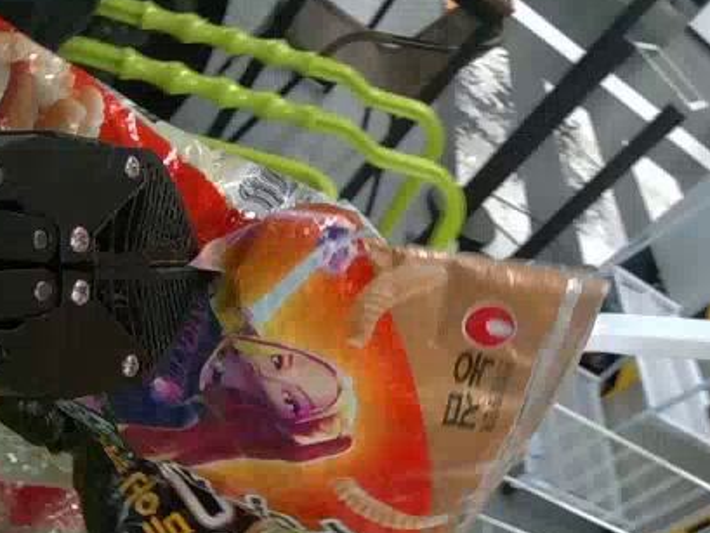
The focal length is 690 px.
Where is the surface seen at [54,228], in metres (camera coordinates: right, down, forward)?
(-0.052, -0.007, 0.126)

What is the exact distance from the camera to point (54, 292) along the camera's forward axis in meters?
0.125

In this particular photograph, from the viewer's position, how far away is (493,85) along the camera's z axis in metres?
3.690

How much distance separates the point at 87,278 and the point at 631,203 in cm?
400.2

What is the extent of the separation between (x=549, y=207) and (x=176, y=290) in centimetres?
309.1

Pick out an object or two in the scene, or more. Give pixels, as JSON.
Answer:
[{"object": "bag", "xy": [386, 370]}]

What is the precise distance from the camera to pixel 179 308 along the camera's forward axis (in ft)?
0.563

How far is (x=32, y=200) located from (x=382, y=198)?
228.6 cm

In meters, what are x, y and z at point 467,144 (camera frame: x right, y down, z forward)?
(0.509, -0.548, 3.042)

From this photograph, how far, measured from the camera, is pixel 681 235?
2.219 meters

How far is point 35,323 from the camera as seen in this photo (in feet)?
0.399

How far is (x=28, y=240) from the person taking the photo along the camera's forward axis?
12.0 cm

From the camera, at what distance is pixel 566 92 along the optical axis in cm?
197.4

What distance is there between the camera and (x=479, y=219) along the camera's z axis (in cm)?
261.0
